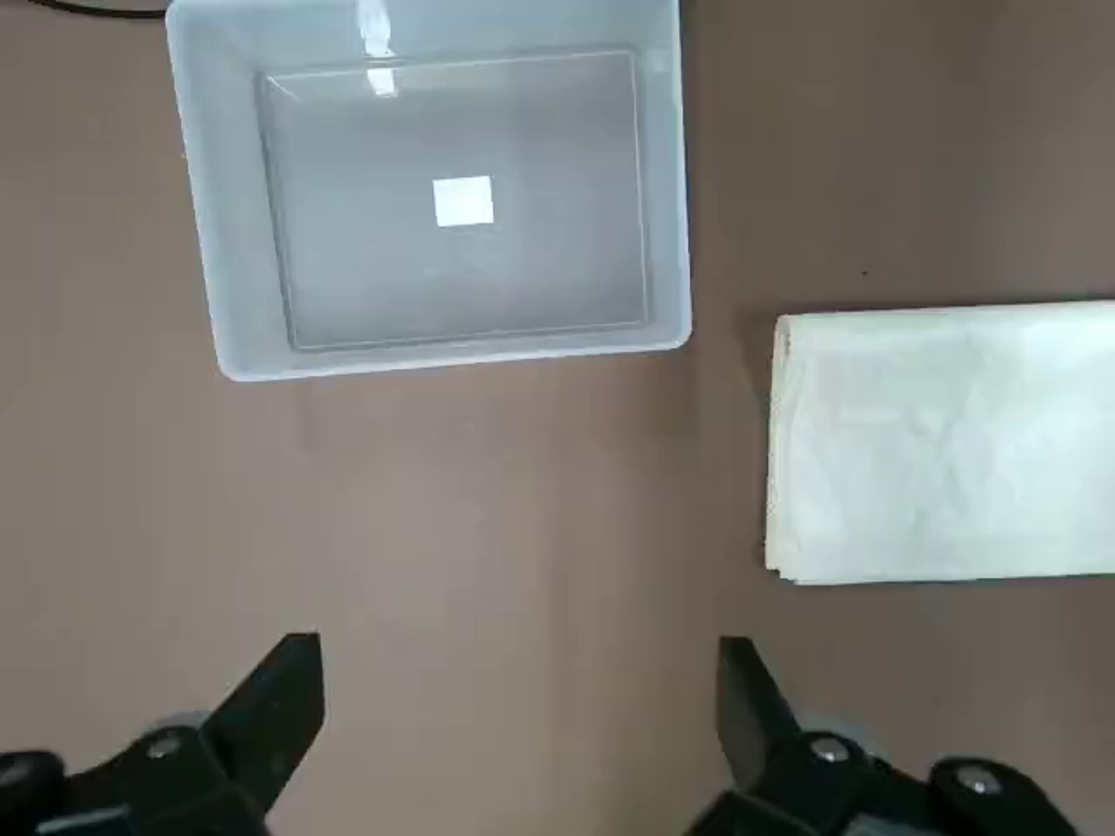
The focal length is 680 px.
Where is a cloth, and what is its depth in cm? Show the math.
Position in the image: (943, 439)
Opposite edges: (936, 311), (944, 579)
Size in the image = √((944 - 936)² + (579 - 311)²) = 268 px
Real size ≈ 23.1 cm
Depth = focal length · real size / size in the image = 680 · 23.1 / 268 = 58.6 cm
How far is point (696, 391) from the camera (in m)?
0.565
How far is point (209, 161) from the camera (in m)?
0.452
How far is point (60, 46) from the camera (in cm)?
51.5
